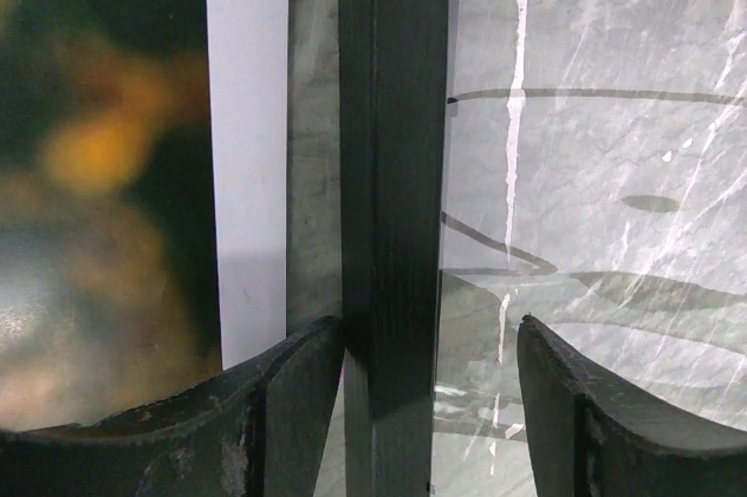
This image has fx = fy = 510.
How far should you strafe to line up with the black frame bar at <393, 6>? Give it in cm.
Answer:
left by 0.6 centimeters
Give me the depth of the black frame bar at <393, 6>. Give it in cm.
Answer:
11.6 centimeters
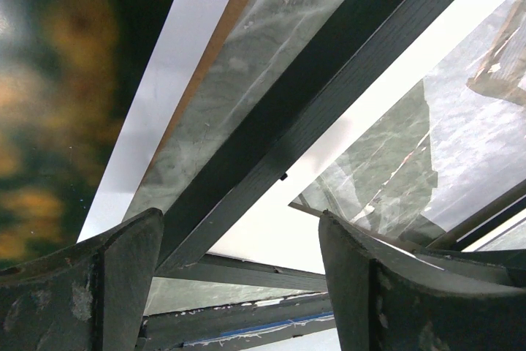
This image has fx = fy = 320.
How far should you strafe to line up with the black frame bar at <372, 28>? Give it in cm.
Answer:
right by 4.9 centimeters
Give me the depth of the black frame bar at <372, 28>. Give it in cm.
Answer:
11.2 centimeters
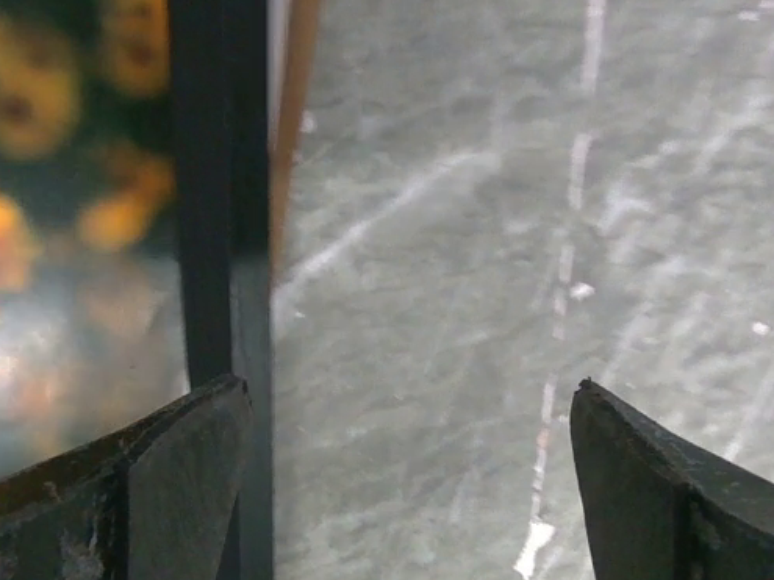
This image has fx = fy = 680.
How far should you strafe to line up with the black frame bar at <218, 138>? Give it in cm.
Answer:
left by 5.7 centimeters
Give me the depth of the black frame bar at <218, 138>. Give it in cm.
Answer:
19.4 centimeters
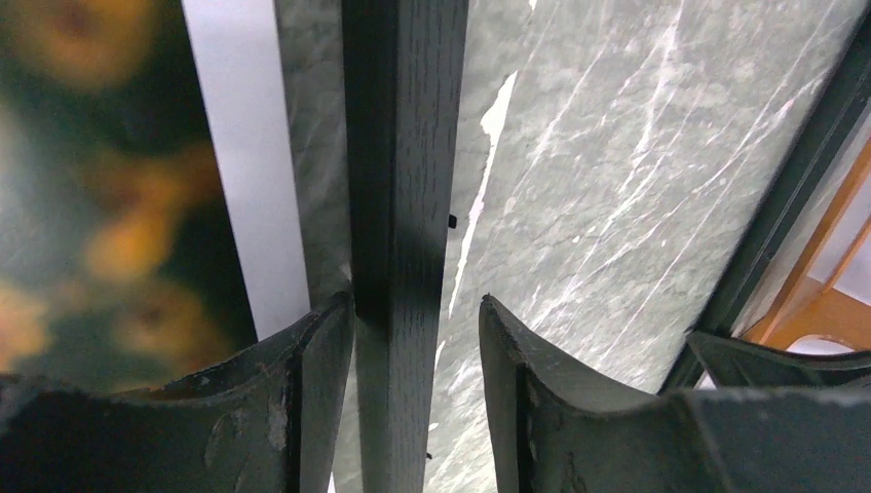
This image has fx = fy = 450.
How far should you strafe to line up with the black frame bar at <833, 118>? Give it in cm.
Answer:
right by 27.0 centimeters
Give me the depth of the black frame bar at <833, 118>. Give it in cm.
Answer:
29.1 centimeters
